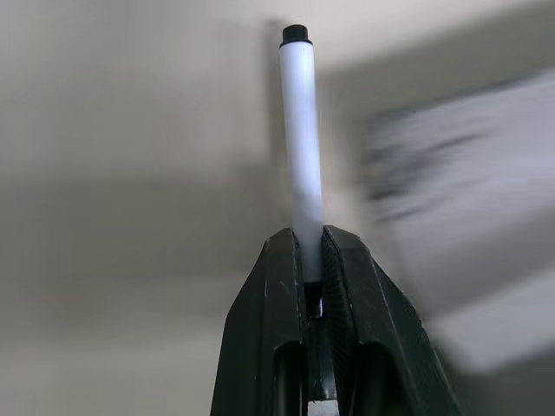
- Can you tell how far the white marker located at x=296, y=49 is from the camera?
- approximately 87 millimeters
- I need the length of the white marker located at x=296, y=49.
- approximately 67 millimeters
